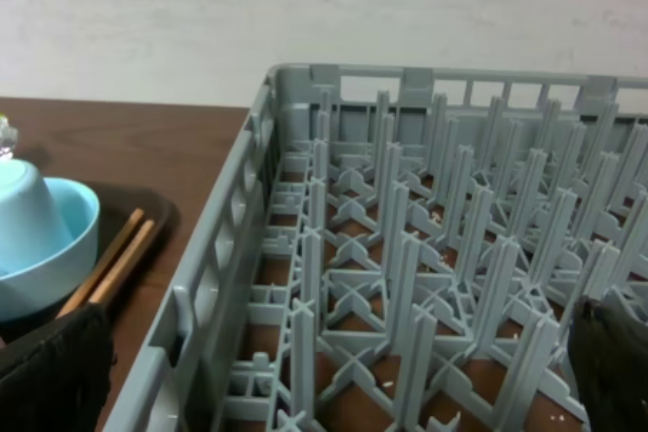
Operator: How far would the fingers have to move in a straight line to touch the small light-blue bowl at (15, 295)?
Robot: Approx. 0.269 metres
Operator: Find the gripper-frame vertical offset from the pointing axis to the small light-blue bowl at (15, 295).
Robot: Down: 0.113 metres
